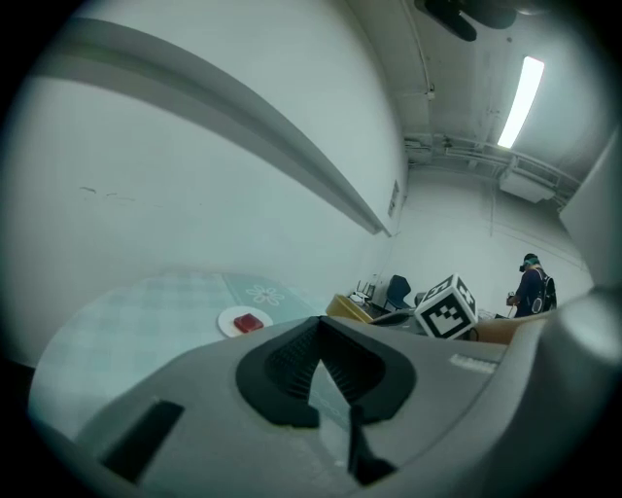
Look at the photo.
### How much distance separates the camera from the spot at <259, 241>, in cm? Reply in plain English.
Along the camera's viewing axis, the spot at <259, 241> is 76.3 centimeters out.

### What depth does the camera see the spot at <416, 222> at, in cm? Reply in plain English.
The range from the camera to the spot at <416, 222> is 240.4 centimeters.

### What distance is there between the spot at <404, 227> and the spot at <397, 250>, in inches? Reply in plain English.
Measured point to point, the spot at <404, 227> and the spot at <397, 250> are 18.5 inches apart.

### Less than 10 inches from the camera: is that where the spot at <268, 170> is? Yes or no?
no

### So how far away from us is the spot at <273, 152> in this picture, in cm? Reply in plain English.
From the viewpoint of this photo, the spot at <273, 152> is 67.2 centimeters away.

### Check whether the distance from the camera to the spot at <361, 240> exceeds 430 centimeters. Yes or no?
no

